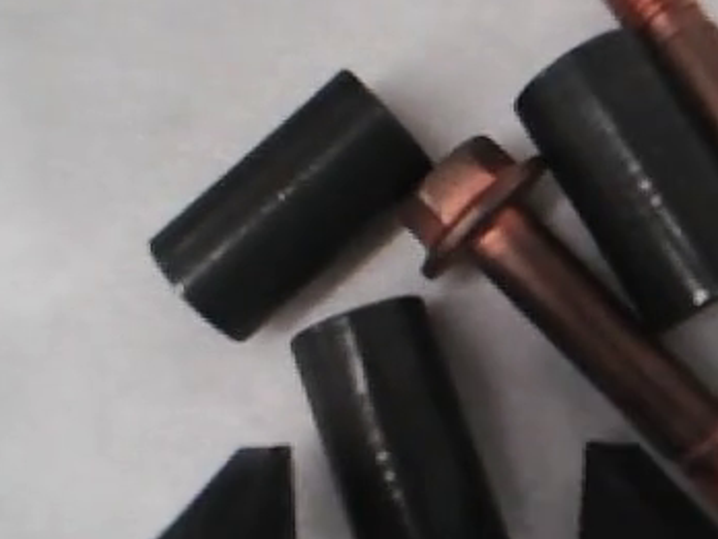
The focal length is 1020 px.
farther object (point 539,226 | point 77,184) = Point 77,184.
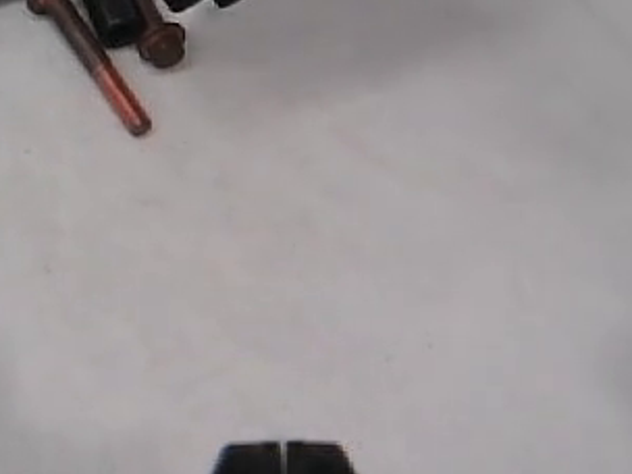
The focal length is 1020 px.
farther object (point 549,389 | point 531,9) = Point 531,9.
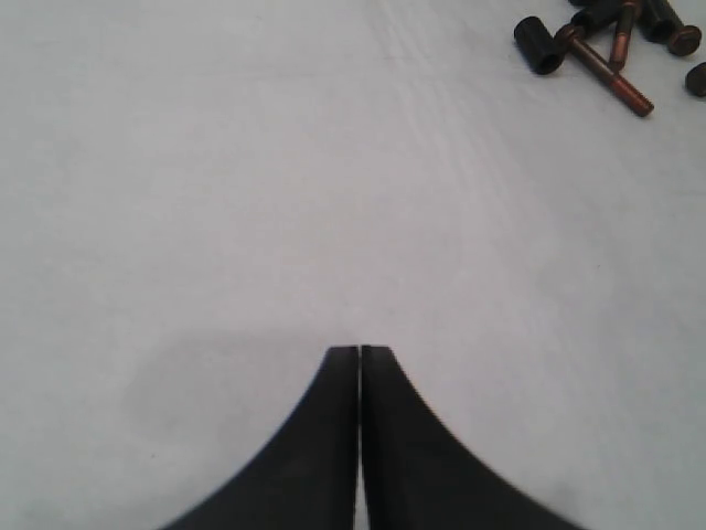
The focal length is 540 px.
farther object (point 268,230 | point 305,35) = Point 305,35.
